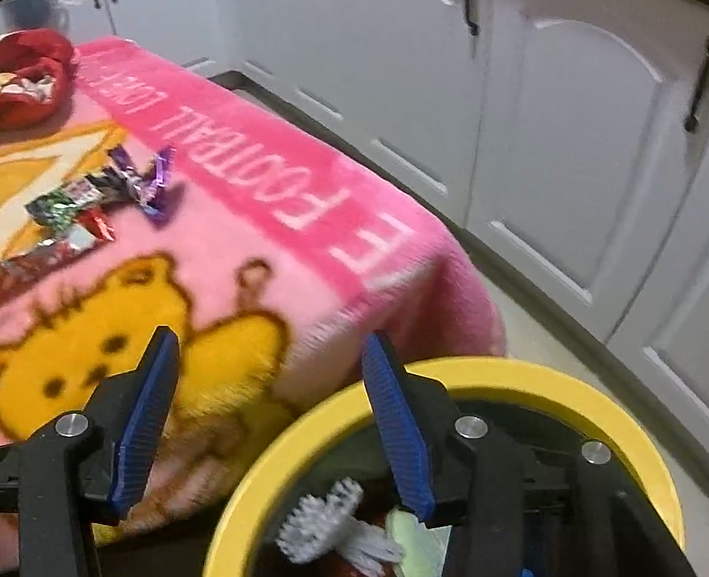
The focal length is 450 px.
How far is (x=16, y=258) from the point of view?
9.11 inches

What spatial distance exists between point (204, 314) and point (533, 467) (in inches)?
7.83

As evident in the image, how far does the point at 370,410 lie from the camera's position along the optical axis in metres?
0.257

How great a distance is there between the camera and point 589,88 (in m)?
0.526

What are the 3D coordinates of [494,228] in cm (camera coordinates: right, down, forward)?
(28.4, -11.2, 86.1)

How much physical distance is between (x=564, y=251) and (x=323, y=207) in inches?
23.10

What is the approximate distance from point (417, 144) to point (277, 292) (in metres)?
0.777

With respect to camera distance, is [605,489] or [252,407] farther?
[252,407]

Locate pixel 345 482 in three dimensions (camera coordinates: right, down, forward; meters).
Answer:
(-0.001, 0.120, 0.257)

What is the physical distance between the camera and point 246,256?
0.874 feet

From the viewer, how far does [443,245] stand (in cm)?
29.1

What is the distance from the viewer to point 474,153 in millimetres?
803

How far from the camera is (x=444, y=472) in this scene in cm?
7.8

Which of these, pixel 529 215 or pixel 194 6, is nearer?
pixel 529 215

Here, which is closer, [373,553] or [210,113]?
[373,553]

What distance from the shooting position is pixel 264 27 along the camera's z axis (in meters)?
1.206

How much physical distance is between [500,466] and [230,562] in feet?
0.592
